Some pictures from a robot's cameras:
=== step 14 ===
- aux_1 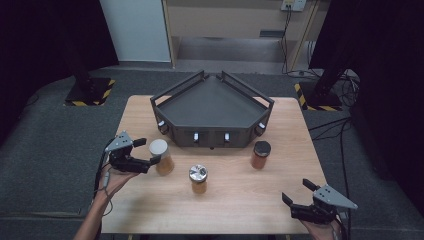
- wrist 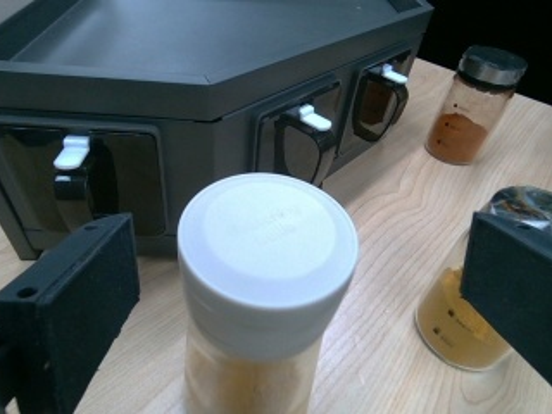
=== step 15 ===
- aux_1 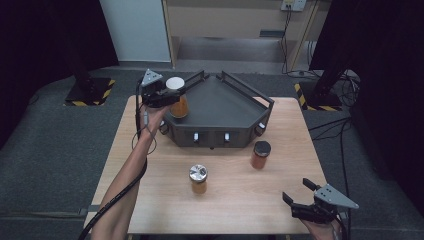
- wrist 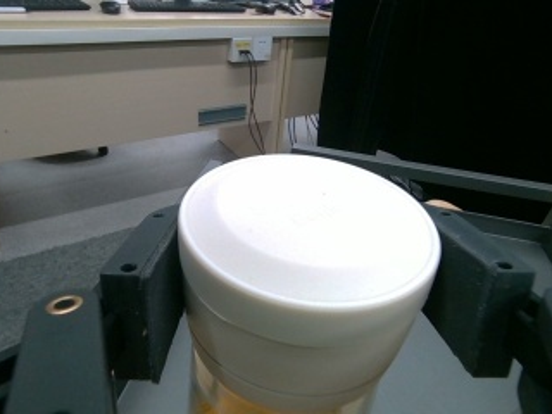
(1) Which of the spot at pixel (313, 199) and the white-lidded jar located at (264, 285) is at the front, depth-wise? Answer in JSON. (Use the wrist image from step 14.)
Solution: {"estimate": "white-lidded jar located at (264, 285)"}
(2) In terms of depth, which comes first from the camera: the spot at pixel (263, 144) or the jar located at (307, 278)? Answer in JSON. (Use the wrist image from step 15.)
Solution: {"estimate": "jar located at (307, 278)"}
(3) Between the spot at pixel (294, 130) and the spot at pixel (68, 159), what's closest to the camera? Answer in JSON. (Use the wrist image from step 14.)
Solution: {"estimate": "spot at pixel (68, 159)"}
